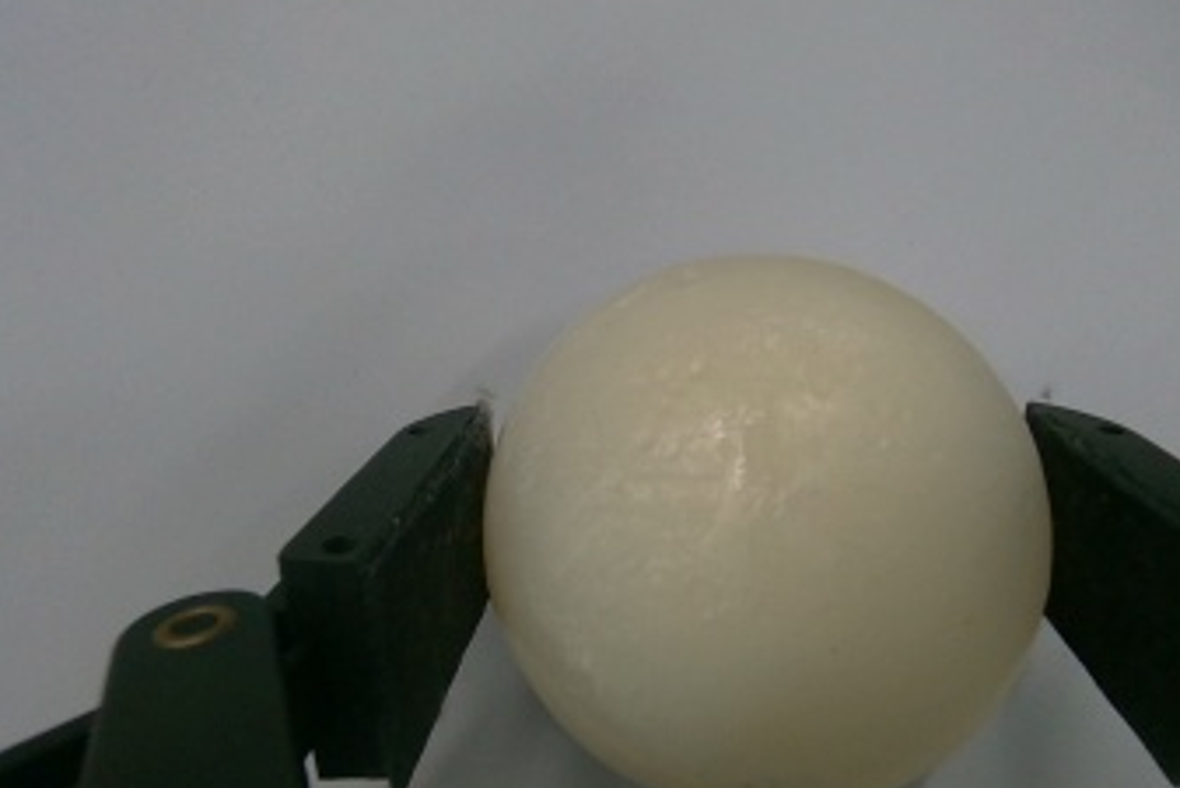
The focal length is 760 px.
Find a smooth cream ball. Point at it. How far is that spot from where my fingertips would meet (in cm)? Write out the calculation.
Where the fingertips would meet: at (740, 460), depth ≈ 11.4 cm
Smooth cream ball: at (772, 537), depth ≈ 7.1 cm
Ahead = object depth − fingertip depth = 7.1 − 11.4 = -4.3 cm
Right of the fingertips ≈ -0.1 cm
Down from the fingertips ≈ 0.4 cm
Distance = √(ahead² + right² + down²) = √((-4.3)² + (-0.1)² + 0.4²) = 4.3 cm
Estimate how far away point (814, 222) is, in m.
0.14
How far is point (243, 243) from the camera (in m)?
0.14
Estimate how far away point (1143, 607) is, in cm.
7.5
